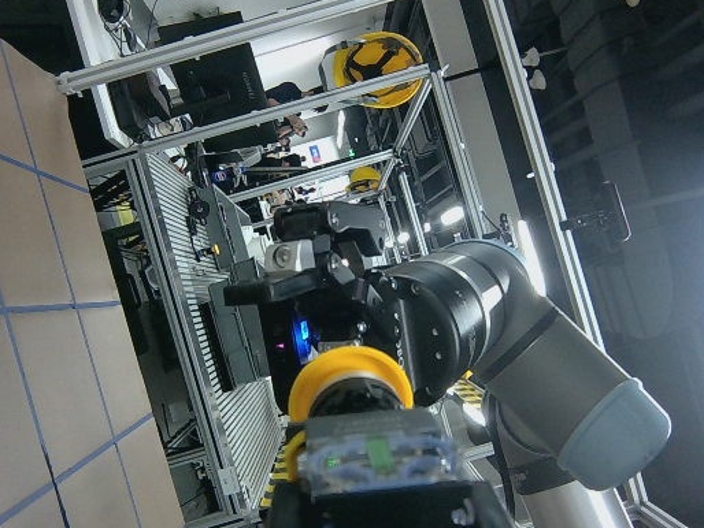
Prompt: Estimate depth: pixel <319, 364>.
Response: around 18.8 centimeters

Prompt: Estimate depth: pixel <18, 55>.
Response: around 114.3 centimeters

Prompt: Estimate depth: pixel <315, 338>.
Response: around 27.8 centimeters

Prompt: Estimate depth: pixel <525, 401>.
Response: around 42.2 centimeters

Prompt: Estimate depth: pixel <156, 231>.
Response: around 182.9 centimeters

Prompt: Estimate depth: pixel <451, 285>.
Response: around 33.2 centimeters

